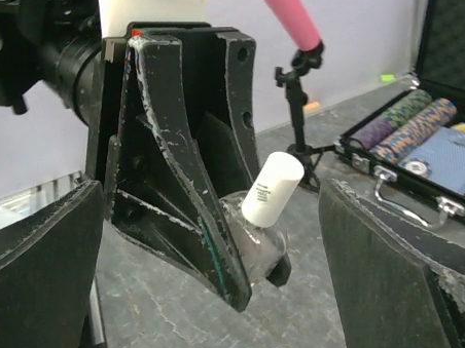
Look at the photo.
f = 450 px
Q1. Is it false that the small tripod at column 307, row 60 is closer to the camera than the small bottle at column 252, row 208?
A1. yes

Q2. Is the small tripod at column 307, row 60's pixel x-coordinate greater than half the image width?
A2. yes

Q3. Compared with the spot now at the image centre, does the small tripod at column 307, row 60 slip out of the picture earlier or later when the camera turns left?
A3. earlier

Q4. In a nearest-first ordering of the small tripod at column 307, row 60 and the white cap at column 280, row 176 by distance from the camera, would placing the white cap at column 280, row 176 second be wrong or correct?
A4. wrong

